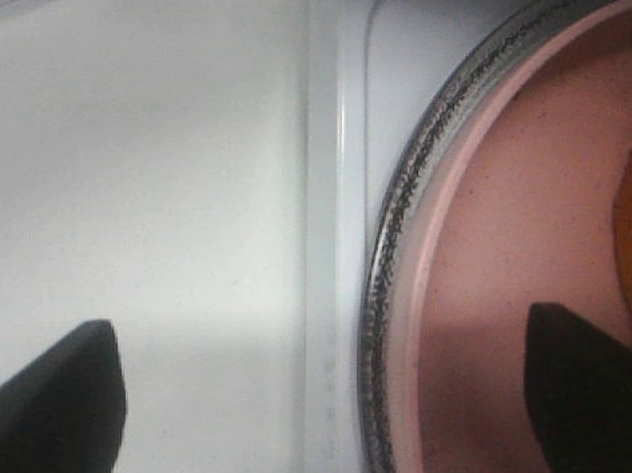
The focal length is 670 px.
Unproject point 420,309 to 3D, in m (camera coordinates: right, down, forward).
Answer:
(0.022, 0.015, 0.145)

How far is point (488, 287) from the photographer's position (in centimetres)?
18.2

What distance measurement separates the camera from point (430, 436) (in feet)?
0.568

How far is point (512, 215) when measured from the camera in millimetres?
185

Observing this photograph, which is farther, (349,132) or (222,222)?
(222,222)

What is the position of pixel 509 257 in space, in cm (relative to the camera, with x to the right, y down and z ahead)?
(5.3, 0.6, 18.5)

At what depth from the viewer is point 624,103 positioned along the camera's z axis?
0.640 ft

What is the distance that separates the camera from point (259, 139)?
0.222 metres

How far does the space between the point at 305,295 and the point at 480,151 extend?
77 millimetres

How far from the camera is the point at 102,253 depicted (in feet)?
0.675

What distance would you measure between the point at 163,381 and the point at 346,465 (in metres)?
0.066

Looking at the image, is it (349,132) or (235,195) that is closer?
(349,132)

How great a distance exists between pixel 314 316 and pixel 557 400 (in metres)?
0.095

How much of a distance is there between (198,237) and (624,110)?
0.135 m

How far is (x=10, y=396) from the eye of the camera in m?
0.091

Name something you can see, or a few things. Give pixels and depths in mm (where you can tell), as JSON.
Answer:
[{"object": "glass turntable", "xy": [401, 223]}, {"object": "pink plate", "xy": [515, 263], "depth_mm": 185}]

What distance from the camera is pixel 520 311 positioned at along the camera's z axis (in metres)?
0.185
